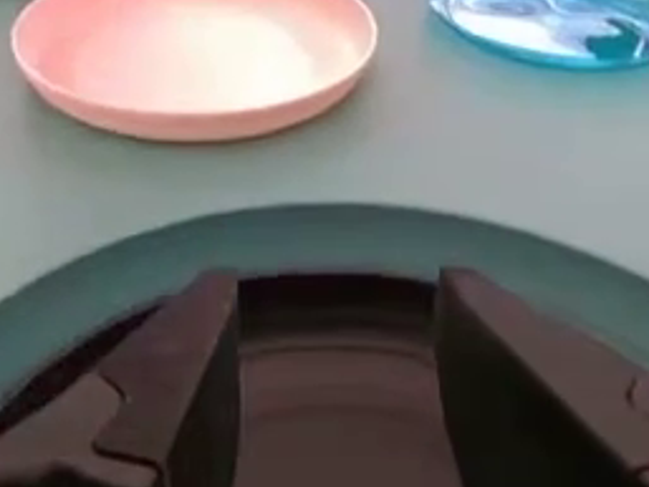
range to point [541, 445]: 3.1 inches
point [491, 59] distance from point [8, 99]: 9.8 inches
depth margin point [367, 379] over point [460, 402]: 5.3 inches
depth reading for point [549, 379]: 3.1 inches
